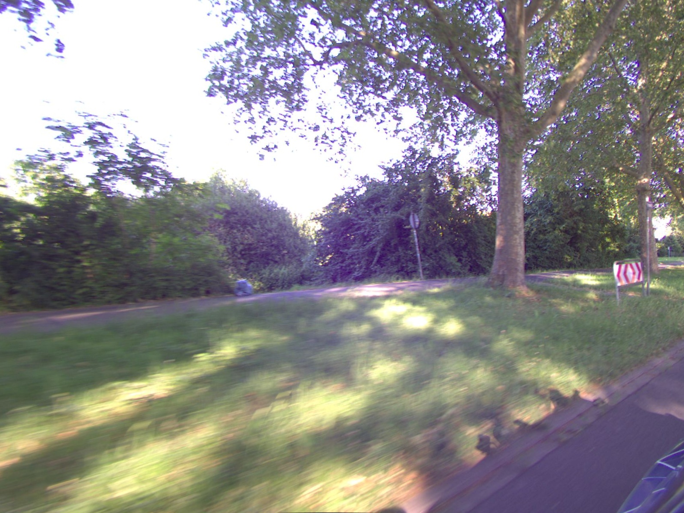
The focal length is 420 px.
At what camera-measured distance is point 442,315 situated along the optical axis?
7698 millimetres

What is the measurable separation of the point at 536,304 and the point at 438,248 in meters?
10.8

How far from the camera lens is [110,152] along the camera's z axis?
1115 centimetres

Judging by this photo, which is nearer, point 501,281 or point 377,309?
point 377,309

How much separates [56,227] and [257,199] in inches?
691

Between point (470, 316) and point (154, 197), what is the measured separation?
956 cm

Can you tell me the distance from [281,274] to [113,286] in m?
12.7

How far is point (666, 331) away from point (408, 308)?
434cm

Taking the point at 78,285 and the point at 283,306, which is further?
the point at 78,285

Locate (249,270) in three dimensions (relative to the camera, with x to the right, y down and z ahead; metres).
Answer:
(-4.96, 0.72, 22.65)

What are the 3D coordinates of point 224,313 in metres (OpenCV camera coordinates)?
(-1.92, 0.89, 6.90)

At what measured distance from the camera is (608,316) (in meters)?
8.04

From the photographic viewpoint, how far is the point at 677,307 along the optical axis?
32.3 feet

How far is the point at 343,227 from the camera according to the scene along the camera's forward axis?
2166cm

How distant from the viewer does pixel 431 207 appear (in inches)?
792

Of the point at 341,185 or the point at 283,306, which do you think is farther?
the point at 341,185

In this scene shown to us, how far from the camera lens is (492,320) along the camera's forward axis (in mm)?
7811

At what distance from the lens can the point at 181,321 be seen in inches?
252

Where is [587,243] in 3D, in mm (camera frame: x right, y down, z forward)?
(17684, -878, 31065)

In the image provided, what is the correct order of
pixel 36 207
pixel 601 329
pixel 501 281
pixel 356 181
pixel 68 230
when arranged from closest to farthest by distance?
pixel 601 329, pixel 36 207, pixel 68 230, pixel 501 281, pixel 356 181

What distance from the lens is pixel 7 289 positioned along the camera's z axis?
30.6 ft

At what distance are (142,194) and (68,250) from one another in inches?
87.4

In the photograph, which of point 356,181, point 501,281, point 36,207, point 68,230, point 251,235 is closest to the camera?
point 36,207
